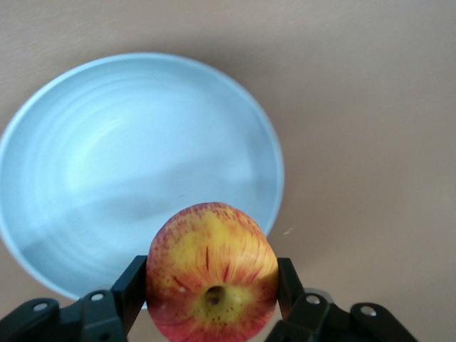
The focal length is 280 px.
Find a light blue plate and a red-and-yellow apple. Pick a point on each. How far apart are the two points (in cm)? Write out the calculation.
Light blue plate: pixel (107, 164), depth ~ 20.5 cm
Red-and-yellow apple: pixel (212, 274), depth ~ 12.2 cm
Gap across the image ~ 9.9 cm
Depth gap = 20.5 - 12.2 = 8.3 cm
Straight-line distance = sqrt(gap across the image**2 + depth gap**2) = sqrt(9.9**2 + 8.3**2) = 12.9 cm
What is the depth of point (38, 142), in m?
0.18
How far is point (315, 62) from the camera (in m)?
0.23
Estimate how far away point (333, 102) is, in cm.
25.0
